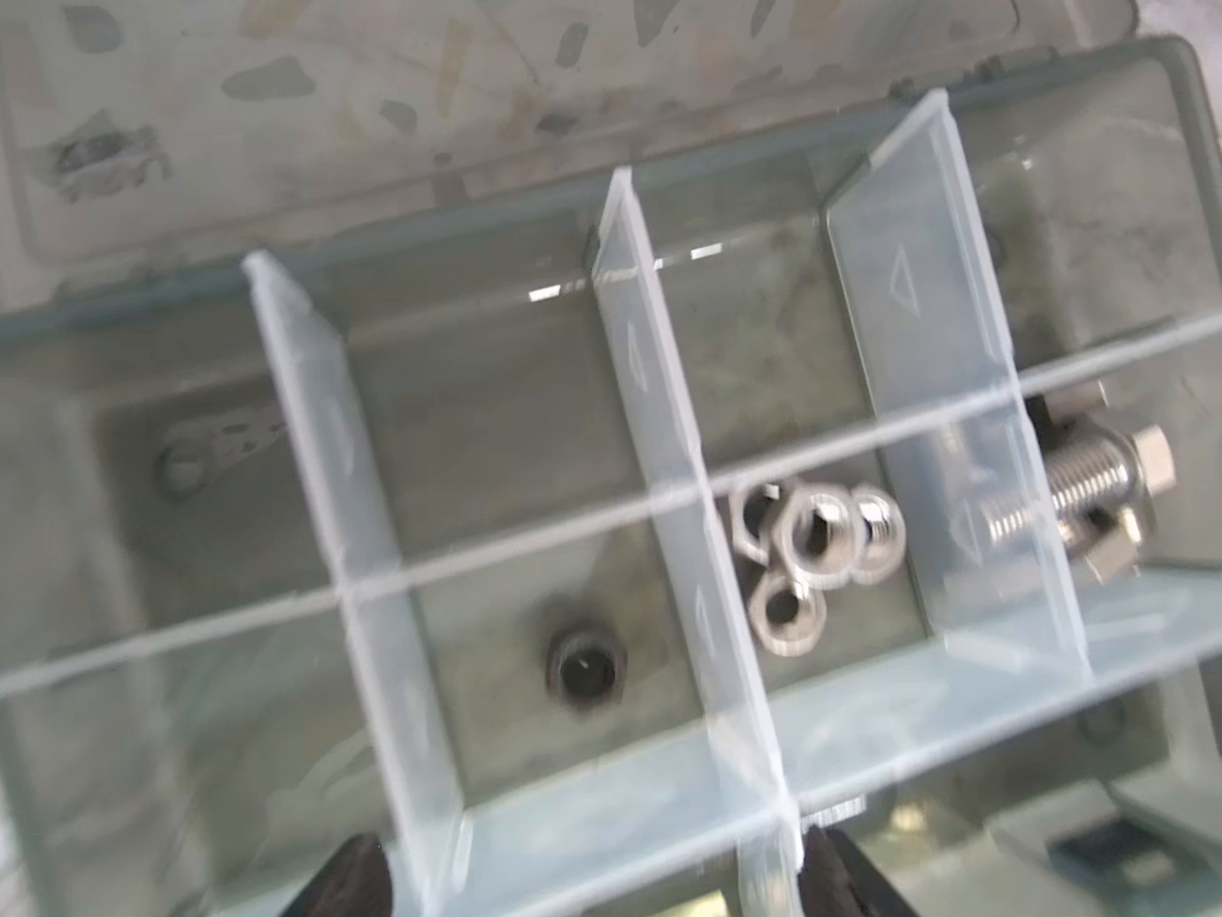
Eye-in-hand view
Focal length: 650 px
Tell me the width of the black nut at x=584, y=650 in the real world.
[A] 2 cm
[B] 4 cm
Answer:
[A] 2 cm
